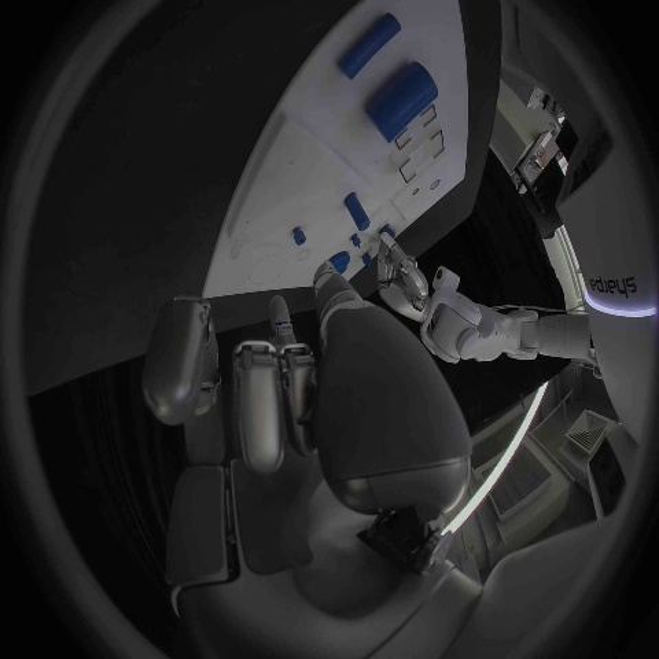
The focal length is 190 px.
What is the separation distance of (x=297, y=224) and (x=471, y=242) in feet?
5.222

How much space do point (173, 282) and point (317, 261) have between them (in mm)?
236

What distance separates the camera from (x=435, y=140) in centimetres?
15.3

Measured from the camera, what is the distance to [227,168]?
0.118 m

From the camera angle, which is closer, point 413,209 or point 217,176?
point 217,176

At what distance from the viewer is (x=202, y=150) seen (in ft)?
0.307

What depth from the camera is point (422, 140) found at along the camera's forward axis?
0.153 meters

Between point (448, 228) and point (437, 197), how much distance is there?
0.347 metres

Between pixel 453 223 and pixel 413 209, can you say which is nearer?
pixel 413 209

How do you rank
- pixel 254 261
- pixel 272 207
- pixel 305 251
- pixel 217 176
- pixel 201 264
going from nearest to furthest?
1. pixel 217 176
2. pixel 272 207
3. pixel 201 264
4. pixel 254 261
5. pixel 305 251

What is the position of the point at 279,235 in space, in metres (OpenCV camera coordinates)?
(-0.051, -0.085, 0.196)

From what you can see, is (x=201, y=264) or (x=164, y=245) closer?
(x=164, y=245)

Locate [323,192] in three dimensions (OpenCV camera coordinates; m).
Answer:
(-0.001, -0.115, 0.175)

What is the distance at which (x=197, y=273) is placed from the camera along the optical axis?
193 mm

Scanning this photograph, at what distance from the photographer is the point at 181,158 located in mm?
88

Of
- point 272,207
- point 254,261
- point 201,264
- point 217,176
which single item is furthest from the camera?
point 254,261

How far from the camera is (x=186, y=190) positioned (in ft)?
0.359

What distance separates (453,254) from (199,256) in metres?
1.530

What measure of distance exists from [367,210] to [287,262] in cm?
14.3

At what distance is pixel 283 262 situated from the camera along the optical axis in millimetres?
274

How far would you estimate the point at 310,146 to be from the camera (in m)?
0.121

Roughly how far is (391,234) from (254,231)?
279mm

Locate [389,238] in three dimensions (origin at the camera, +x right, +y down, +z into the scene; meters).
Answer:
(0.120, -0.135, 0.315)
